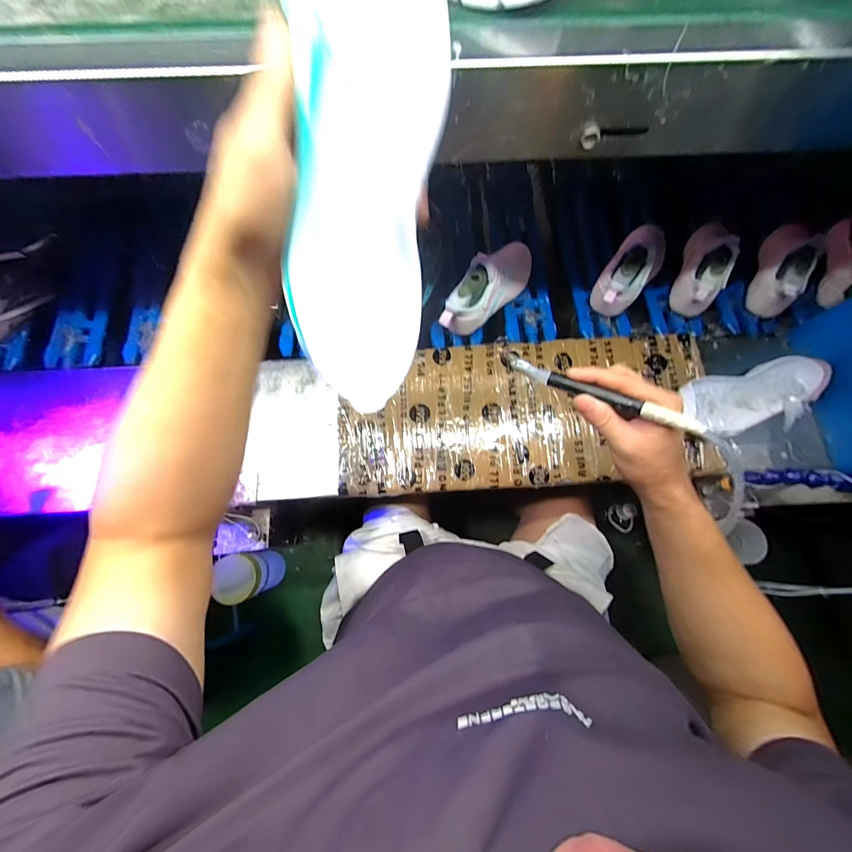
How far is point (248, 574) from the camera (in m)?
0.578
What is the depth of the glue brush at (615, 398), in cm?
32.5
